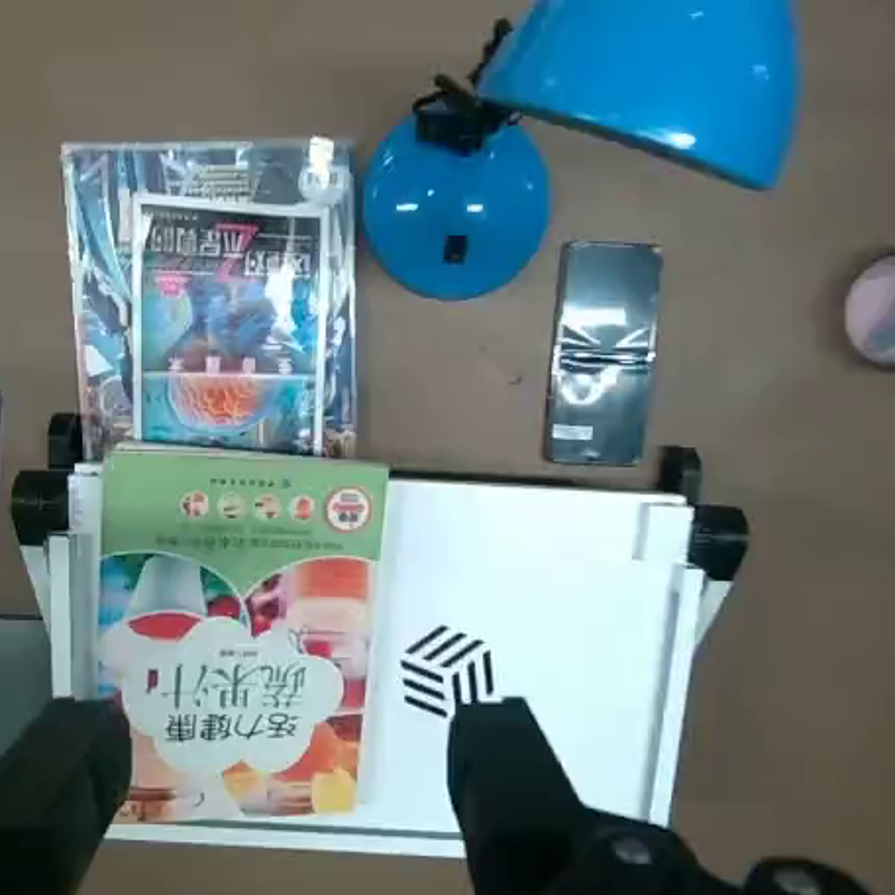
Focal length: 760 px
### The blue-and-red magazine at pixel x=218, y=297 — depth?
approximately 55.0 cm

### The black phone at pixel x=609, y=352 — depth?
approximately 57.7 cm

### How wide does the black phone at pixel x=609, y=352 measure?
approximately 7.8 cm

### How long does the black phone at pixel x=609, y=352 measure from end to end?
approximately 16.8 cm

